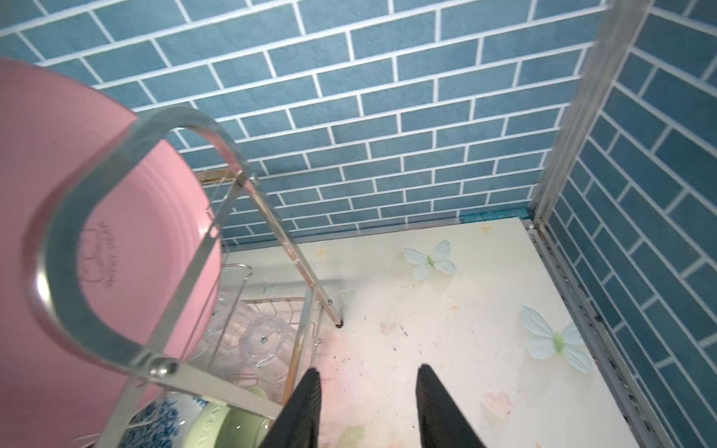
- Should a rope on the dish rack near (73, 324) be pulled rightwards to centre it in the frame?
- yes
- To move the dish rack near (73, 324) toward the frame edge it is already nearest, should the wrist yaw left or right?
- right
